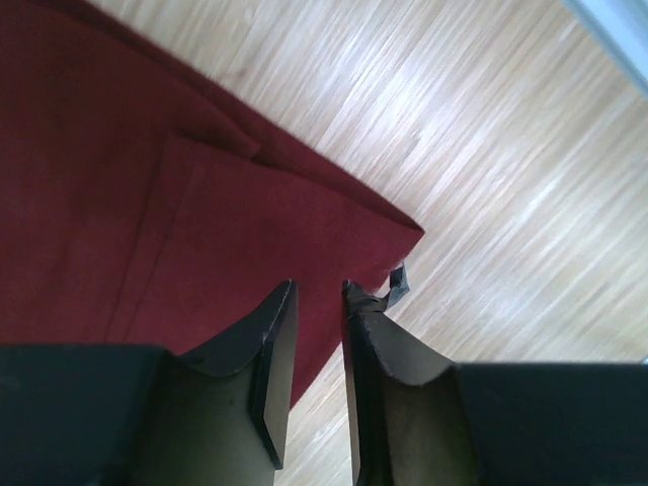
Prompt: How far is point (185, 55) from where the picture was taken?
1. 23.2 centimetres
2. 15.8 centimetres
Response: 2

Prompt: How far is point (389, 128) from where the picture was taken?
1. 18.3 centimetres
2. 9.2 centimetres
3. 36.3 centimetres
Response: 1

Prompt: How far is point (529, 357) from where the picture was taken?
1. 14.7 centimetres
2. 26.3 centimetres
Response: 2

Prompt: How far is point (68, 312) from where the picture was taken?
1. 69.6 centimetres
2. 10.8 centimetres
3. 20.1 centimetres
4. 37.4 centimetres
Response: 3

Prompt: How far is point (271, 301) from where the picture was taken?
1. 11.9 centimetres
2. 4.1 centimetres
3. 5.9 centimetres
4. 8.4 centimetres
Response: 1

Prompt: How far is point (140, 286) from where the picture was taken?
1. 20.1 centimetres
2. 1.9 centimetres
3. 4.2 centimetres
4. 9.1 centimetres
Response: 1

